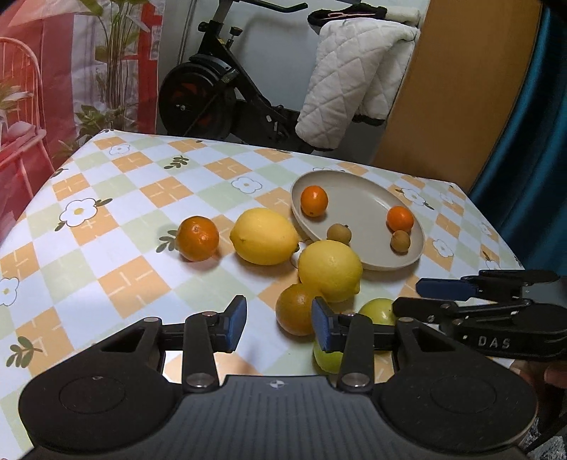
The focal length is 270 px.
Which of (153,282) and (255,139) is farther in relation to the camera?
(255,139)

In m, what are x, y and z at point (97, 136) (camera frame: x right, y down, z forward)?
(-0.364, -0.209, 0.415)

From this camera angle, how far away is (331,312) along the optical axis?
0.122m

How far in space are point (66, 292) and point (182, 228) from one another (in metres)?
0.137

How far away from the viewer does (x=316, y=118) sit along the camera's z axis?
2.560 feet

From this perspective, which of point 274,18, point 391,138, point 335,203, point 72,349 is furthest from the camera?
point 274,18

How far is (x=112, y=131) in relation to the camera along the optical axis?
444mm

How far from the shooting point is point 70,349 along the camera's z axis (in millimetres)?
157

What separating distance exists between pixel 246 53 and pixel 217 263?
134.5 centimetres

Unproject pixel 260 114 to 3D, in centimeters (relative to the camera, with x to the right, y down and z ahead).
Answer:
(-6.1, -45.6, 88.3)

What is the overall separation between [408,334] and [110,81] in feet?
3.314

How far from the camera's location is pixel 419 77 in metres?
0.511

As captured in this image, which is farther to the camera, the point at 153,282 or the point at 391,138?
the point at 391,138

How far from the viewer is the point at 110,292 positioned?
20.8cm

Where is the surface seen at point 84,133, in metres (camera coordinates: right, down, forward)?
(-0.649, -0.357, 0.660)

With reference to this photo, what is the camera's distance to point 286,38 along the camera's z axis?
1.031 m

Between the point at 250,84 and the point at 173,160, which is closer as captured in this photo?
the point at 173,160

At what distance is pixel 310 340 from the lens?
22.1cm

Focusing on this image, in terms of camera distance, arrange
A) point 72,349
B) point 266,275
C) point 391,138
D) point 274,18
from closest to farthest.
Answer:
point 72,349 → point 266,275 → point 391,138 → point 274,18

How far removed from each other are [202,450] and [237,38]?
5.081 feet

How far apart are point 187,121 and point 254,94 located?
388 millimetres

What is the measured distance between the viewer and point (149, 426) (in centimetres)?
4.0

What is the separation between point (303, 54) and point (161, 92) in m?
0.747
